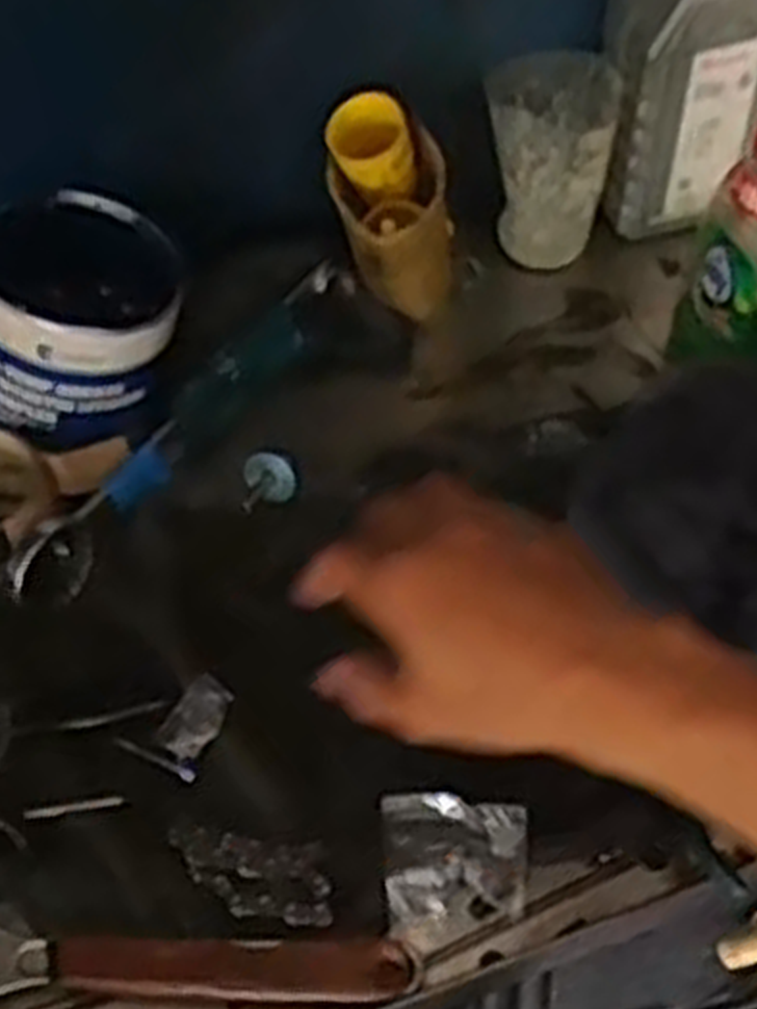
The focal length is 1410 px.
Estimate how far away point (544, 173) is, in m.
0.736
